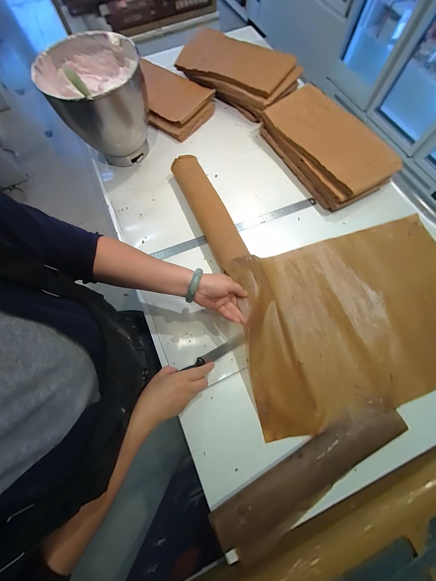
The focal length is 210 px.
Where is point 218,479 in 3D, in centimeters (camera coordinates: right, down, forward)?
(0.1, 36.8, 40.8)

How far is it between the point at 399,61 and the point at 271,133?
1.948m

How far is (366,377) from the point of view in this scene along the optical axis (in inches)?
17.43

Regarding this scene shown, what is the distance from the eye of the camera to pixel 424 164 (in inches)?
66.04

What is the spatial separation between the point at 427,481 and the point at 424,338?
0.908ft

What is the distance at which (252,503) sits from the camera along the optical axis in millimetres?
375

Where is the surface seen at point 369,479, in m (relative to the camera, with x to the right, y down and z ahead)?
(0.300, 0.374, 0.414)

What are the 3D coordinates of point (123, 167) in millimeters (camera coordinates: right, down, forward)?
(-303, -394, 669)

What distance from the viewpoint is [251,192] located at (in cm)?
62.2

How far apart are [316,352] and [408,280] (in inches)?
11.90

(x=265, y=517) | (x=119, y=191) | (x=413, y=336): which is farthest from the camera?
(x=119, y=191)

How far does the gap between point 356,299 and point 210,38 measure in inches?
40.45

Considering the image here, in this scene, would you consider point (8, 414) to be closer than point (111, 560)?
Yes

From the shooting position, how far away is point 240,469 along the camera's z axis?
1.355 ft

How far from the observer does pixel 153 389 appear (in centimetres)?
38.4

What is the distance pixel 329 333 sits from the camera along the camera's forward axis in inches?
18.88

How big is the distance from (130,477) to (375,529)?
1.262 meters

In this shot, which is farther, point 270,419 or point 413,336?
point 413,336

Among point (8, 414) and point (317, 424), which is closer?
point (8, 414)

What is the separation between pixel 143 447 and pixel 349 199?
158.1 cm

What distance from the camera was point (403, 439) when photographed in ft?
1.427

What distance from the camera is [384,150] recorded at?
57.1cm

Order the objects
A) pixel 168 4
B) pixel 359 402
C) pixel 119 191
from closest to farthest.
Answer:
pixel 359 402 < pixel 119 191 < pixel 168 4
